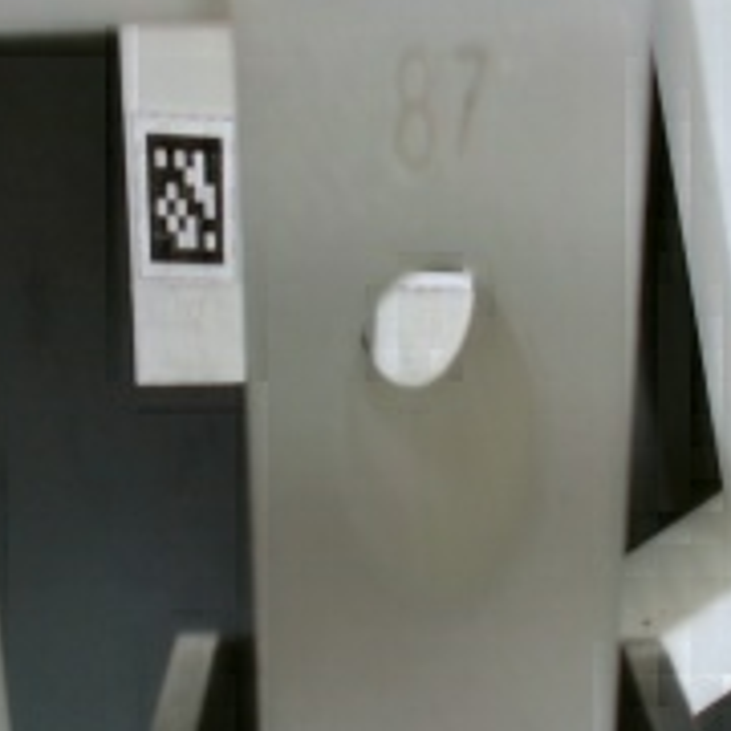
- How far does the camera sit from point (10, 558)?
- The depth is 22.9cm.
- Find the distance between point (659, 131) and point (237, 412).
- Approximately 14.8cm.
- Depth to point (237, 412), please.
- Around 22.1cm.
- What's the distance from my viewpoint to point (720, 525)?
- I'd say 21.8cm.
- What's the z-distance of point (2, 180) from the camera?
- Roughly 20.5cm from the viewpoint.
